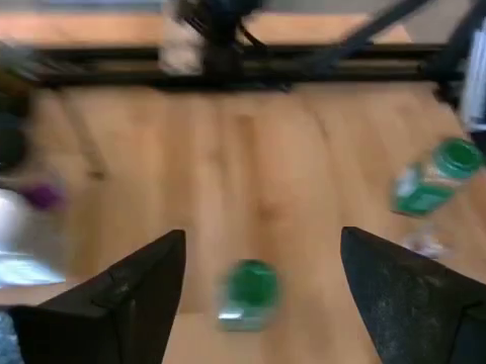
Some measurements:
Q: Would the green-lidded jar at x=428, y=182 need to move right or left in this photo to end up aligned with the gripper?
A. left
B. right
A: A.
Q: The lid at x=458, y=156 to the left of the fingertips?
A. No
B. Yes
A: A.
